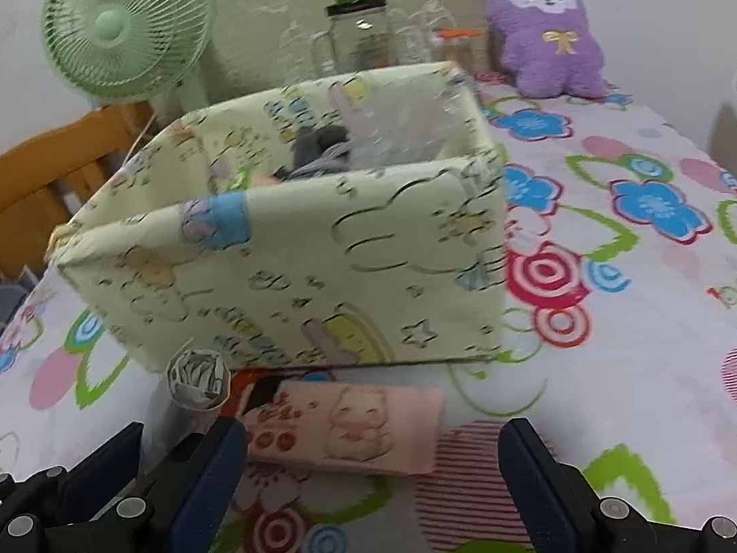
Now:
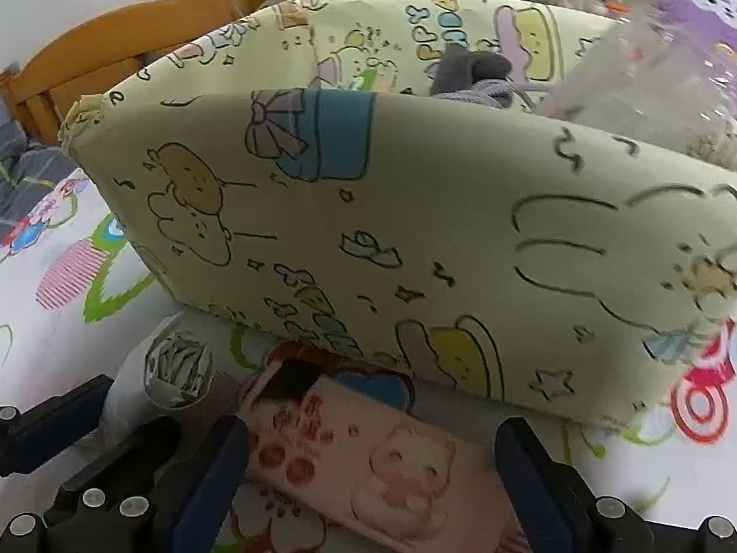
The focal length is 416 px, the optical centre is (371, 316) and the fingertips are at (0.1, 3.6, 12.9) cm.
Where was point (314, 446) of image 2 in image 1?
[291, 423]
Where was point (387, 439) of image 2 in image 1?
[338, 402]
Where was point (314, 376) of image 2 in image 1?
[277, 382]
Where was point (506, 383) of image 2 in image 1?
[389, 344]
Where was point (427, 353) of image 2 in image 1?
[329, 340]
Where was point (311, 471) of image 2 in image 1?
[293, 439]
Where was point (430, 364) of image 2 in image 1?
[334, 349]
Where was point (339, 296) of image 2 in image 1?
[261, 319]
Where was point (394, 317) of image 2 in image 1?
[299, 321]
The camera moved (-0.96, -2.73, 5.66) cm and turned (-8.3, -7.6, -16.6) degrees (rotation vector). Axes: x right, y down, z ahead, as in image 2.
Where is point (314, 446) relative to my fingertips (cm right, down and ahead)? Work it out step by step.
In image 1: (291, 423)
Lens distortion: small
Corrected for the turn = (291, 423) rotated by (8.3, 7.6, 16.6) degrees = (330, 342)
Shift in y = 342 - 446 = -104 px
Pixels from centre = 342 - 316 = 26 px
Depth = (focal length · move down - pixels from centre · move ahead) / shift = (416 · (-2.73) - 26 · 5.66) / (-104) = (-1135.68 - 147.16) / (-104) = -1282.84 / (-104) = 12.3 cm
Right of the camera ≈ -1.8 cm
Down from the camera ≈ 4.1 cm
From the fingertips = (right, down, depth) - fingertips = (-1.8, 4.1, 12.3) - (0.1, 3.6, 12.9) = (-1.9, 0.5, -0.6) cm
Would closing now pinch that exact spot? yes
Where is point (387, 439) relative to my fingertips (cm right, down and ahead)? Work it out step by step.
In image 1: (338, 402)
Lens distortion: small
Corrected for the turn = (338, 402) rotated by (8.3, 7.6, 16.6) degrees = (379, 336)
Shift in y = 336 - 439 = -103 px
Pixels from centre = 336 - 316 = 20 px
Depth = (focal length · move down - pixels from centre · move ahead) / shift = (416 · (-2.73) - 20 · 5.66) / (-103) = (-1135.68 - 113.2) / (-103) = -1248.88 / (-103) = 12.1 cm
Right of the camera = (x - centre x) · depth / focal length = (387 - 371) · 12.1 / 416 = 0.5 cm
Down from the camera = (y - centre y) · depth / focal length = (439 - 316) · 12.1 / 416 = 3.6 cm
From the fingertips = (right, down, depth) - fingertips = (0.5, 3.6, 12.1) - (0.1, 3.6, 12.9) = (0.4, 0.0, -0.8) cm
Would closing now pinch that exact spot? yes
